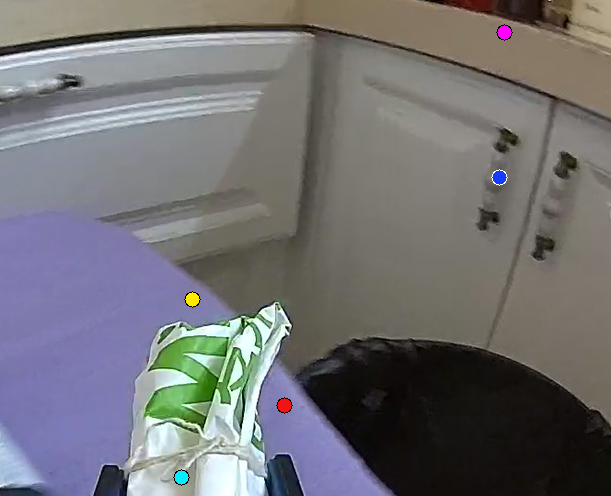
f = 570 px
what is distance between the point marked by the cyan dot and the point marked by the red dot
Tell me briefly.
Around 15.7 cm.
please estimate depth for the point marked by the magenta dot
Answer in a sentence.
I'd say 52.3 cm.
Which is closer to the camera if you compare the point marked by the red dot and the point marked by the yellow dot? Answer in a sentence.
I'd say the point marked by the red dot.
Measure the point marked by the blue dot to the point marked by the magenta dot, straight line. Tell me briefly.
Estimated: 15.3 cm.
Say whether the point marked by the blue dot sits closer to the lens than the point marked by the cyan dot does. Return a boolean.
False
